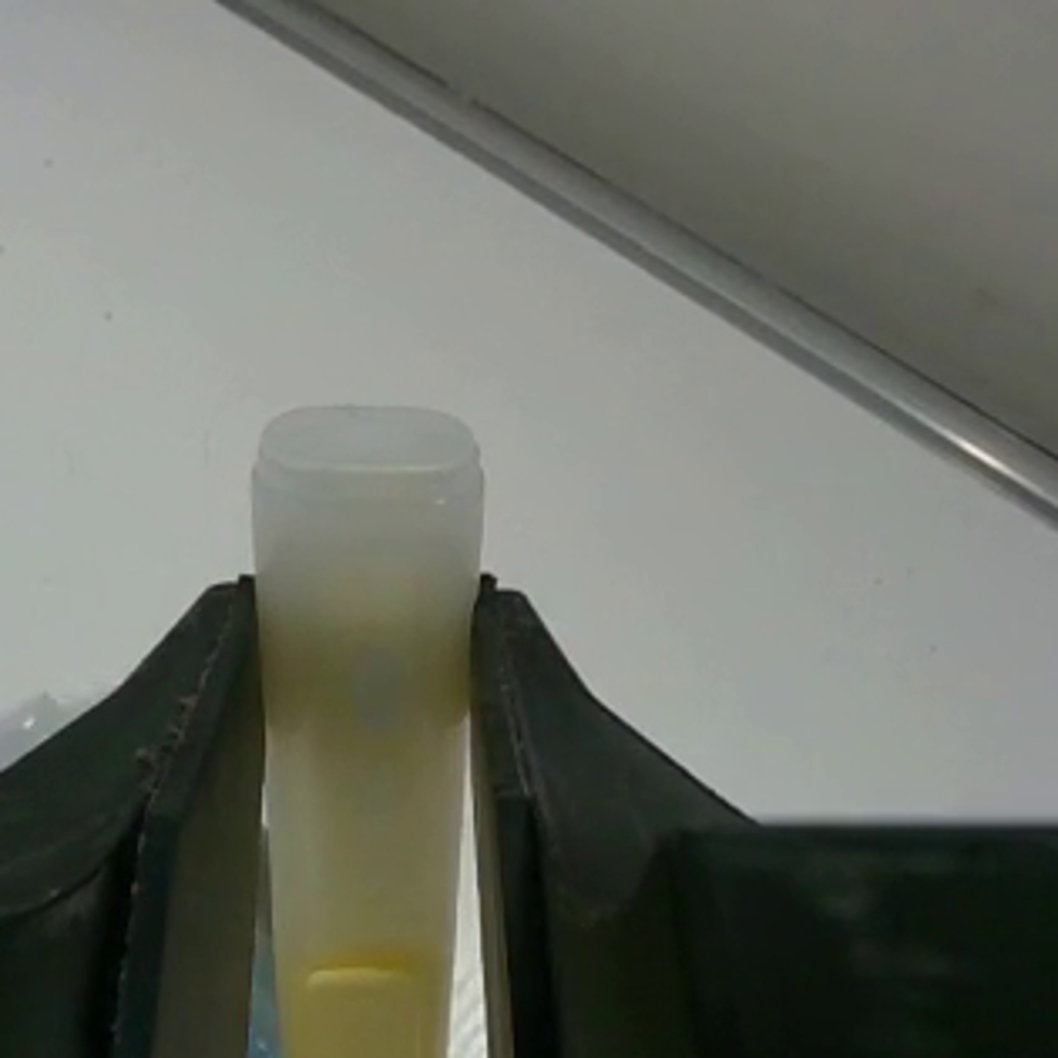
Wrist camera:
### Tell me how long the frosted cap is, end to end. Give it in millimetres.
23

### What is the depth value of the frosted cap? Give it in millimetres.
138

